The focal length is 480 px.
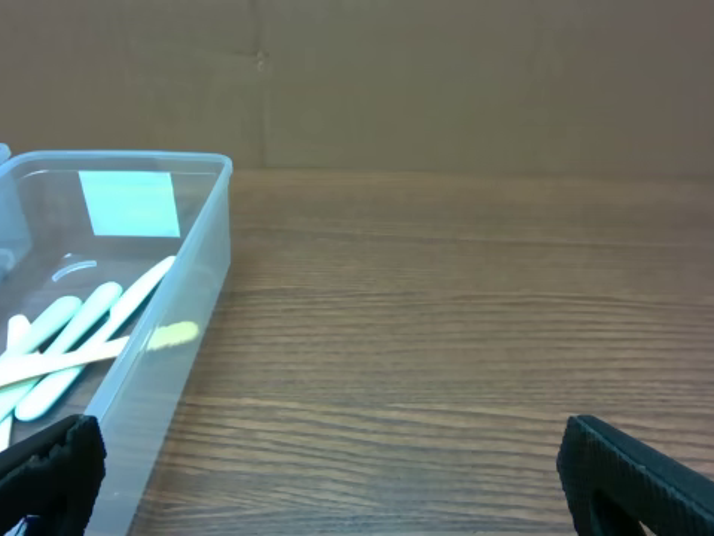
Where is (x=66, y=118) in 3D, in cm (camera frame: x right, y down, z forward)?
(-36.5, -18.8, 57.7)

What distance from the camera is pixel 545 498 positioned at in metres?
0.265

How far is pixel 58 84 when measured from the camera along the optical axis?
0.553m

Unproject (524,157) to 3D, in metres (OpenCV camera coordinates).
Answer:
(0.203, -0.135, 0.602)

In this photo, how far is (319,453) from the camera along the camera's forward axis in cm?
28.1

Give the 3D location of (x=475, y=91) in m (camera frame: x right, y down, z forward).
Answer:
(0.134, -0.201, 0.558)

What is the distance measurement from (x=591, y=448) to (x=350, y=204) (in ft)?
1.527

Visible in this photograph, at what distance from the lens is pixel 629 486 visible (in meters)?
0.076

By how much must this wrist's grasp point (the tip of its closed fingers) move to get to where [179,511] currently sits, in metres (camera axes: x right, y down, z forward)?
(-0.087, 0.094, 0.153)

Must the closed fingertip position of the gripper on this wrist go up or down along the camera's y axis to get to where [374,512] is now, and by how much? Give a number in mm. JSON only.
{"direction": "down", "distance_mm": 94}

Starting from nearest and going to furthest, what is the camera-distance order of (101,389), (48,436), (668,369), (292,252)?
(48,436)
(101,389)
(668,369)
(292,252)

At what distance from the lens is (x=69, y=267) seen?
419 mm

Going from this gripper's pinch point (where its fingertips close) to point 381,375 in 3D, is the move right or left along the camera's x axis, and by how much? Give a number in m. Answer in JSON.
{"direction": "right", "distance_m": 0.023}

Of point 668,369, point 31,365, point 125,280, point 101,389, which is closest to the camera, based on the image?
point 101,389

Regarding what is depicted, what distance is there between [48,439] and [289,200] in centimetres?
47.8

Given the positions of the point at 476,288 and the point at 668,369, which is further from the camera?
the point at 476,288

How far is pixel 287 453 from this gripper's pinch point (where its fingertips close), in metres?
0.202

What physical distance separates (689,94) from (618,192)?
0.127m

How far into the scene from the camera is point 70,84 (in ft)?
1.814

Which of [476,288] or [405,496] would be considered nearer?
[405,496]

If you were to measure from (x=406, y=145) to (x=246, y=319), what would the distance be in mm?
327

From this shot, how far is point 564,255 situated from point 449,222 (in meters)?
0.114

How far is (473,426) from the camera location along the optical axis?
0.301 meters

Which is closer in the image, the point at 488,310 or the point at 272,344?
the point at 272,344

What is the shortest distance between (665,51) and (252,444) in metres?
0.572

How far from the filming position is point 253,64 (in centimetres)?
54.2

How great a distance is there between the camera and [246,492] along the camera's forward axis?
25.8cm
